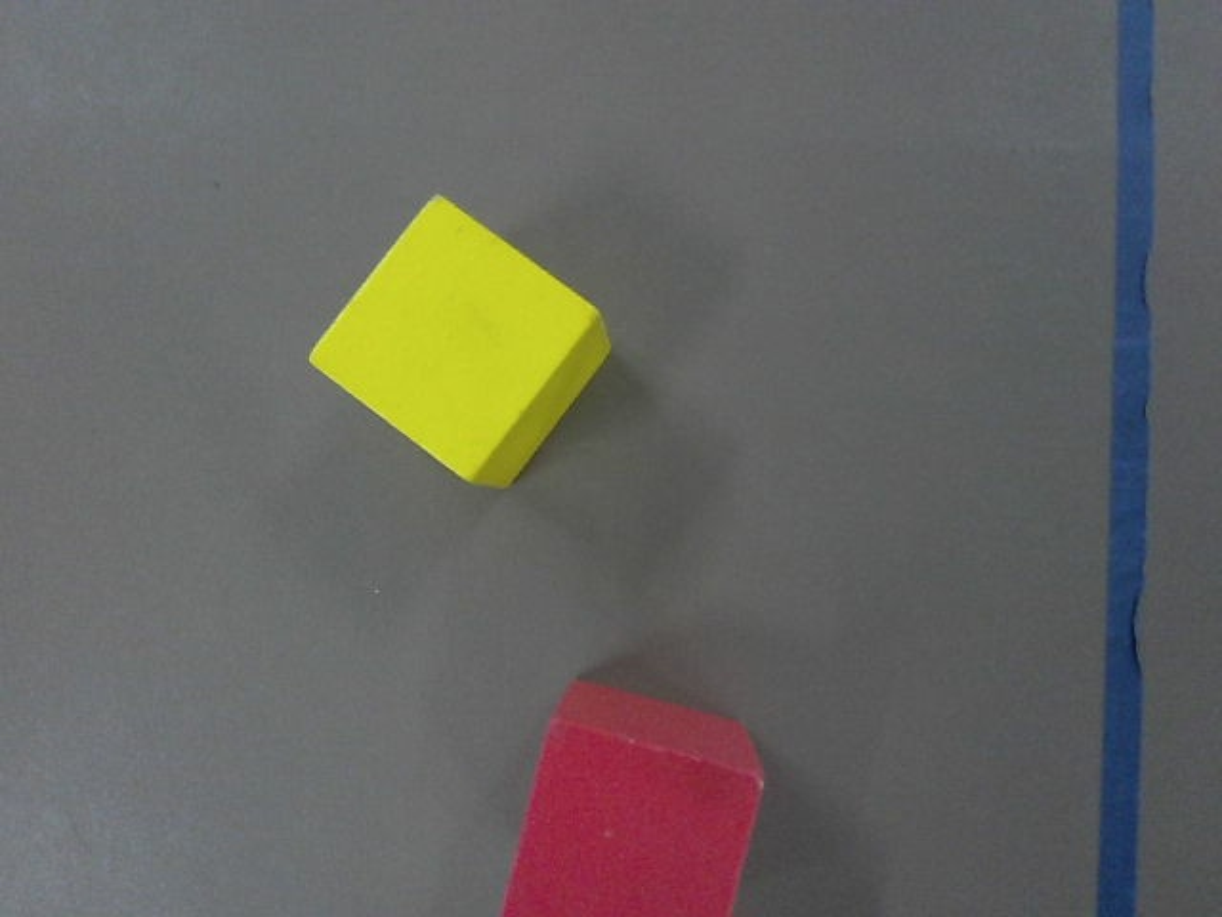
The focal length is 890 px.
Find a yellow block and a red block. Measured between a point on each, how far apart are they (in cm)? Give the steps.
Yellow block: pixel (464, 344), depth ≈ 21.0 cm
Red block: pixel (646, 784), depth ≈ 20.0 cm
Difference across the image ≈ 10.9 cm
Depth difference = 21.0 − 20.0 = 1.0 cm
Total distance = √(difference across the image² + depth difference²) = √(10.9² + 1.0²) = 10.9 cm
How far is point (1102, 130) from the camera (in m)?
0.25
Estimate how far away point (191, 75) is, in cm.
27.1
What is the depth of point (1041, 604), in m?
0.25
